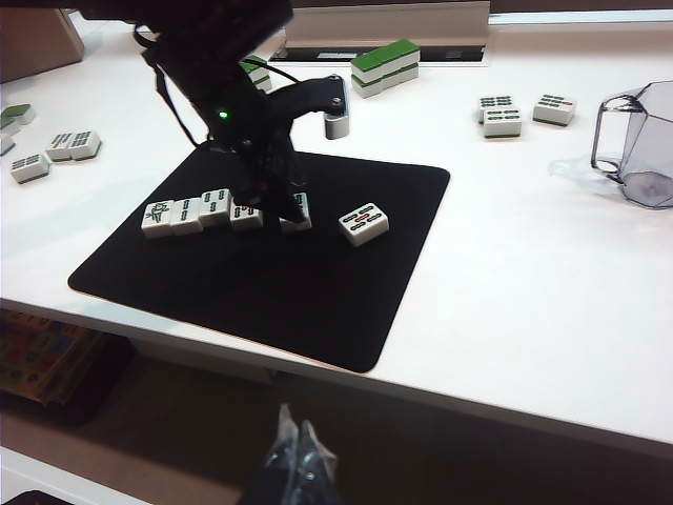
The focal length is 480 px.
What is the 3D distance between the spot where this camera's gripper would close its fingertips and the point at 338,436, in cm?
119.3

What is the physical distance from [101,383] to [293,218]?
1.15 meters

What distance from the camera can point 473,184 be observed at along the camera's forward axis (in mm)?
552

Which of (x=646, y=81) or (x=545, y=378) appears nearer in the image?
(x=545, y=378)

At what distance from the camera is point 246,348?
1.451 ft

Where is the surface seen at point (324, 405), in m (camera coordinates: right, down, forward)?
(-0.048, 0.411, 1.272)

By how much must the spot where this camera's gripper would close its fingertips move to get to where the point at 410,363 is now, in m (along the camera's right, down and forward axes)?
(0.066, 0.058, 0.308)

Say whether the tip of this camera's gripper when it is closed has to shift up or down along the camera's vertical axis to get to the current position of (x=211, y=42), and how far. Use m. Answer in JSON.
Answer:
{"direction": "up", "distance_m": 0.199}

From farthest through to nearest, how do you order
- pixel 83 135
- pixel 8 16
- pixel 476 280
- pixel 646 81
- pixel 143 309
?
pixel 8 16 → pixel 83 135 → pixel 646 81 → pixel 143 309 → pixel 476 280

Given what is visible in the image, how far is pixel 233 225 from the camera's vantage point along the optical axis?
54.3 cm

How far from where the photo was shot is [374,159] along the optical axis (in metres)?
0.61

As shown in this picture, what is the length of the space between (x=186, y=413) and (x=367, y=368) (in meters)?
1.07

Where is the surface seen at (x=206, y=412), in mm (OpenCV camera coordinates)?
(-370, 440, 1305)

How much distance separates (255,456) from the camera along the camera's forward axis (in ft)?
3.95

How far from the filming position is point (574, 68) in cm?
69.9

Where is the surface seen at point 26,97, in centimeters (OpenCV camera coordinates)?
(-60.3, -29.3, 91.5)

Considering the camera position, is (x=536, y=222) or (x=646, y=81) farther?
(x=646, y=81)

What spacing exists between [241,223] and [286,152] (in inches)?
5.22

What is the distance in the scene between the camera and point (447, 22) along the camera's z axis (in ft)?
2.68

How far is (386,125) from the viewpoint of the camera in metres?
0.67

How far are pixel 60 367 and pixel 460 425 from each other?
1.02 m

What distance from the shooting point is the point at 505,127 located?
0.60 meters

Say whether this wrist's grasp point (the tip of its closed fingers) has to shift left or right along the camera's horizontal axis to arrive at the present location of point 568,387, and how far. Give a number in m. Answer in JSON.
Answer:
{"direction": "right", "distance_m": 0.183}

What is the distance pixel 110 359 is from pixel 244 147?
1192 mm

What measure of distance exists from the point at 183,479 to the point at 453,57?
1.13 meters

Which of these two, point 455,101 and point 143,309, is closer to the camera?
point 143,309

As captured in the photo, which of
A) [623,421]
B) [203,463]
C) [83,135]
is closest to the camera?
[623,421]
